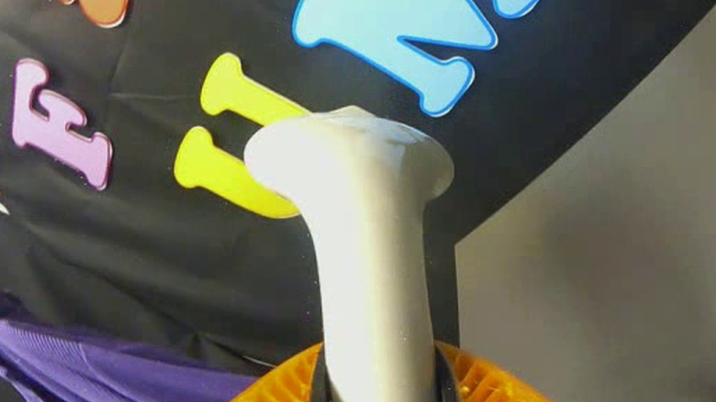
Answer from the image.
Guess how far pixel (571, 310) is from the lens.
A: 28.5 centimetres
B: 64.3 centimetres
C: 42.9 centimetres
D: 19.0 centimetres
A
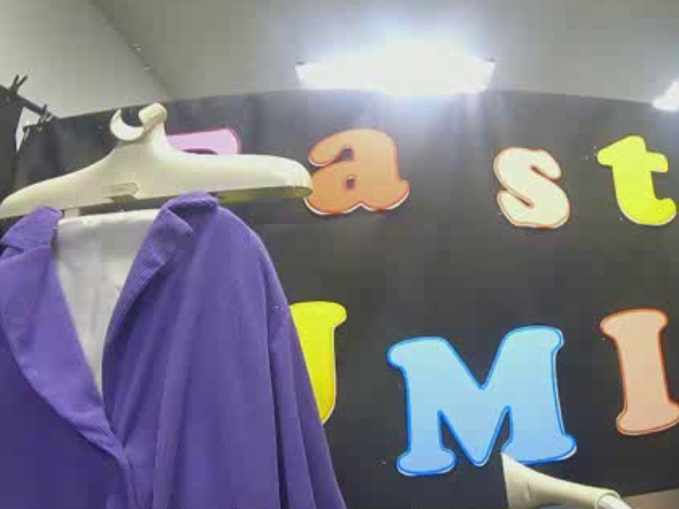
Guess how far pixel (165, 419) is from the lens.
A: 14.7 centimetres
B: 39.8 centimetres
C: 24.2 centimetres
B
